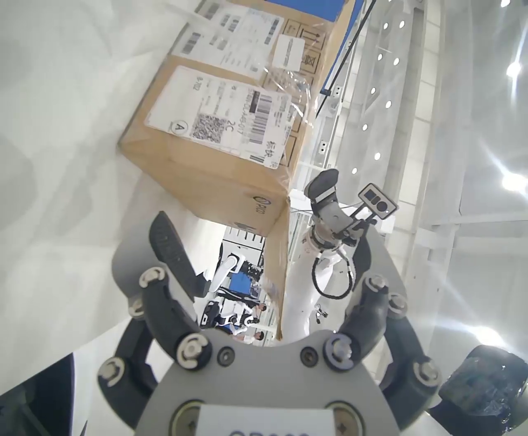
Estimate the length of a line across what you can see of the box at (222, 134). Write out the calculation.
Actual span: about 15.6 cm
Edge pixels: (134, 114), (299, 153)
Span in the image = sqrt((299 - 134)^2 + (153 - 114)^2) = 170 px
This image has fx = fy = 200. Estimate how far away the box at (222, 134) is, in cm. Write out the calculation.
Distance = focal length * actual span / span in the image = 200 * 15.6 / 170 = 18.4 cm
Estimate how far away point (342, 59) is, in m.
2.248
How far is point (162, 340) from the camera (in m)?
0.063
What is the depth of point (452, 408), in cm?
39.8
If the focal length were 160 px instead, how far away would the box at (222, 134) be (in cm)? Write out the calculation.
Distance = focal length * actual span / span in the image = 160 * 15.6 / 170 = 14.7 cm
